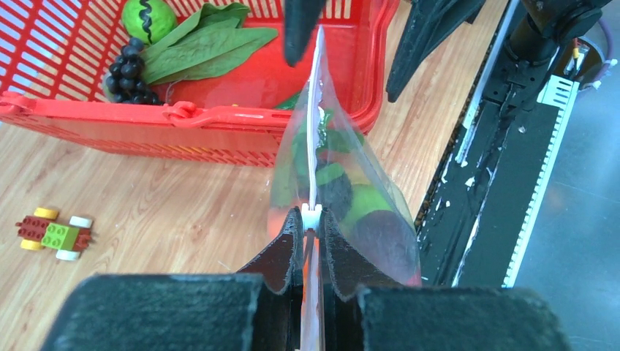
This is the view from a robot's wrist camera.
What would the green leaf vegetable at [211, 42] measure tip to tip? 17.8 centimeters
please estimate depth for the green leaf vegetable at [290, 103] 46.1 centimeters
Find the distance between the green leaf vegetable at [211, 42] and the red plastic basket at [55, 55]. 20.2 centimeters
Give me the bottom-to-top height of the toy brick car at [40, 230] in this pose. 5.0 centimeters
